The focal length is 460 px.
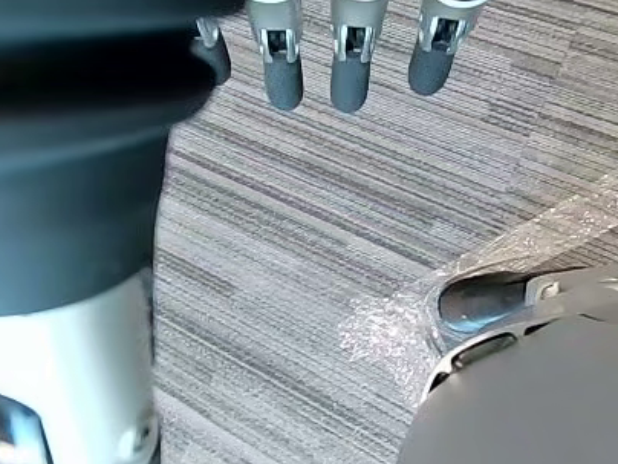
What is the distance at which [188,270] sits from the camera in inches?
25.44

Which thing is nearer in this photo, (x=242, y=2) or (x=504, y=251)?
(x=242, y=2)

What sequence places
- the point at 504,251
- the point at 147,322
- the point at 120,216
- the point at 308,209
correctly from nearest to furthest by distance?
1. the point at 120,216
2. the point at 147,322
3. the point at 504,251
4. the point at 308,209

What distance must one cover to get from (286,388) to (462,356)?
1.507 feet

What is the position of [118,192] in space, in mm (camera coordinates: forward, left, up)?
(66, 27, 6)

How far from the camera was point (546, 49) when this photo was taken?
0.539 meters

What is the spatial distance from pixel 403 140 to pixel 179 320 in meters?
0.387

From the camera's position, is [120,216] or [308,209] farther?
[308,209]

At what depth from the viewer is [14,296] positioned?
0.217 feet

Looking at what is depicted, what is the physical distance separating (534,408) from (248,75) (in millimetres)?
610

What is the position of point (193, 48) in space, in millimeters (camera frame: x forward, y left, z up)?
(74, 19, 30)

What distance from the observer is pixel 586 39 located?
0.528 m

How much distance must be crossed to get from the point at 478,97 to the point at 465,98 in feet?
0.047

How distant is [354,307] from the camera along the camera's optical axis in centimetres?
58.2

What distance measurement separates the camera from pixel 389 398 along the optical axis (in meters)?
0.565

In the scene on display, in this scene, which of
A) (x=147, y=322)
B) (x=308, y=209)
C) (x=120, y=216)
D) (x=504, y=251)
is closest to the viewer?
(x=120, y=216)

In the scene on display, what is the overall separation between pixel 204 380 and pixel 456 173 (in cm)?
42.6

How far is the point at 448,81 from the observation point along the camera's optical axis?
568 millimetres

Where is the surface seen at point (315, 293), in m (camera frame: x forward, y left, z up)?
(0.596, -0.009, -0.078)

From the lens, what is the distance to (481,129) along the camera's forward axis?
55.3cm

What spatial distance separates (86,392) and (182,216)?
0.596m

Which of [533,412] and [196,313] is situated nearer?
[533,412]

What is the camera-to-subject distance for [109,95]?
57mm
